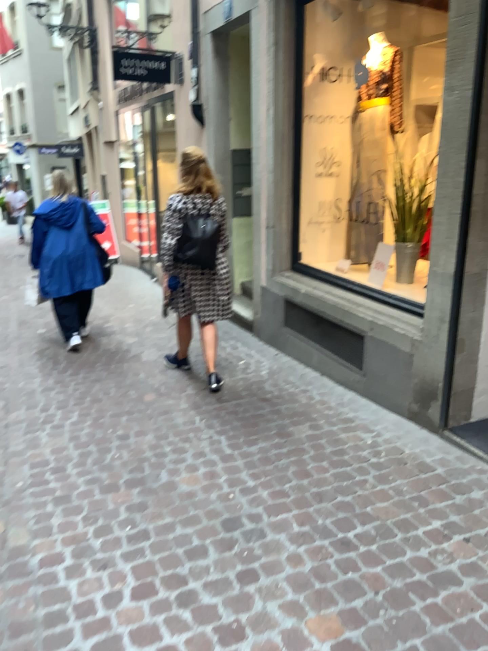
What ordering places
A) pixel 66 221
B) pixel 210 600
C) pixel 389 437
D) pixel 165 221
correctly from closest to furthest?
pixel 210 600
pixel 389 437
pixel 165 221
pixel 66 221

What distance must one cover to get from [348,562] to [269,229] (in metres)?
2.90

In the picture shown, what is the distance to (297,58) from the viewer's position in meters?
4.17

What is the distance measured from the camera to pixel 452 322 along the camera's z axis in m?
2.69

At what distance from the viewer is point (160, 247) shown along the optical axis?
11.9 ft

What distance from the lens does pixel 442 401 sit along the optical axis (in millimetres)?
2836

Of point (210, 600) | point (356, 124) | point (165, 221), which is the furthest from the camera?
point (356, 124)

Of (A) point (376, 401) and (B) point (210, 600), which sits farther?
(A) point (376, 401)

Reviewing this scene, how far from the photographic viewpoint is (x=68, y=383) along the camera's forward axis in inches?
158

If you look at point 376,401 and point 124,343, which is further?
point 124,343

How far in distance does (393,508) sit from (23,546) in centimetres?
153

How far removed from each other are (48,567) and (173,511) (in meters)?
0.54

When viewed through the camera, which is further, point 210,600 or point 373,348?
point 373,348

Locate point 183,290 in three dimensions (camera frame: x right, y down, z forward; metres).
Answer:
(-0.41, -0.19, 3.72)

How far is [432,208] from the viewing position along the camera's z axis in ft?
9.14

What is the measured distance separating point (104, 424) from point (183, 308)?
959mm

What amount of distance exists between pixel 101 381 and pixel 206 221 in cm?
145

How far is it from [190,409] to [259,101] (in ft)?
7.83

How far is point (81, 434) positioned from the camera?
10.4 ft

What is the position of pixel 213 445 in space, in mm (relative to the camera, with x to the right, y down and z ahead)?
(-160, 688, 2963)

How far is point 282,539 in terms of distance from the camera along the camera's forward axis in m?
2.14

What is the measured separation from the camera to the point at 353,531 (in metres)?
2.16

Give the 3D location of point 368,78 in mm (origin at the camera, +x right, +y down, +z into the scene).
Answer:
(885, -1687, 3842)
